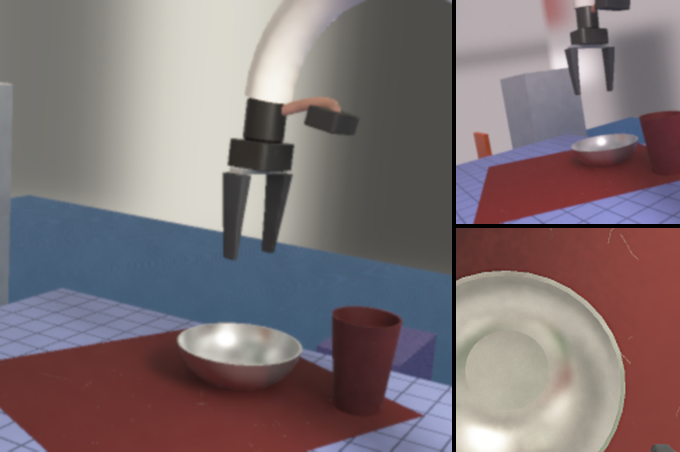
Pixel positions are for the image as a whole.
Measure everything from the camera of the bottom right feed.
Question: How far from the camera would you say the bowl near (504, 384) is? Reply in plain English.
Answer: Around 33.9 cm.

Question: Can you tell if pixel (549, 355) is more than 10 cm away from the camera?
Answer: yes

Question: Estimate the camera's range to pixel (576, 228). Reply in plain English.
Answer: Somewhere near 32.3 cm.

Question: What's the distance to pixel (543, 343) from the camera position? Reply in plain English.
Answer: 33.5 cm from the camera.

Question: Could you work out the distance between pixel (576, 228) and the bowl near (504, 384)? Reply in plain English.
Answer: My estimate is 12.9 cm.

Question: Pixel (623, 329) — depth? Reply in plain English.
Answer: It's about 34.5 cm away.

Question: Find the real distance, not the image one, between pixel (549, 355) and pixel (543, 343). Reply in plain English.
Answer: The distance is about 1.1 cm.

